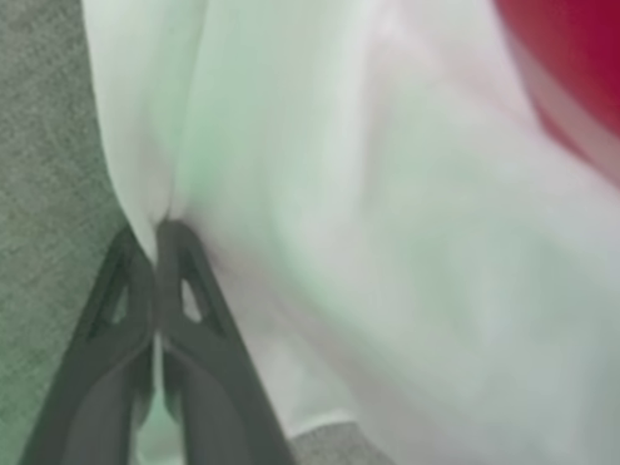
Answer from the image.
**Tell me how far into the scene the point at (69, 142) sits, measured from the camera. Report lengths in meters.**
Measured from the camera, the point at (69, 142) is 0.085 meters away.

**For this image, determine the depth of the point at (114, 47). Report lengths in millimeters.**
The range from the camera to the point at (114, 47) is 82 millimeters.

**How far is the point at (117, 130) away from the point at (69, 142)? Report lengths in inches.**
The distance from the point at (117, 130) to the point at (69, 142) is 0.3 inches.

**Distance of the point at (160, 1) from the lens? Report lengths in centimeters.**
The point at (160, 1) sits 8.4 centimeters from the camera.

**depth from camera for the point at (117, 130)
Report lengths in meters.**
The distance from the camera to the point at (117, 130) is 0.086 meters.

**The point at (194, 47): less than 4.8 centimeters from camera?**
no

